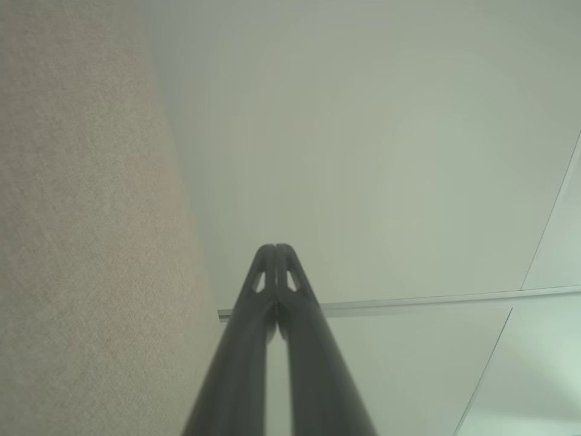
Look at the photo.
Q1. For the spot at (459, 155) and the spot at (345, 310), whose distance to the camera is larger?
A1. the spot at (345, 310)

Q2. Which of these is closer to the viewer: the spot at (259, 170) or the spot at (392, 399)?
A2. the spot at (259, 170)

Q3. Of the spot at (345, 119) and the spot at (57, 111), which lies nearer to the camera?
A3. the spot at (57, 111)

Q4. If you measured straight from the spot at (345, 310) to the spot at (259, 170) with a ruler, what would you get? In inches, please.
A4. 21.8 inches

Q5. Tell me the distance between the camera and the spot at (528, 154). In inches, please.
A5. 28.8 inches

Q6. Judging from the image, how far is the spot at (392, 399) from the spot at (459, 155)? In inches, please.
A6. 40.6 inches

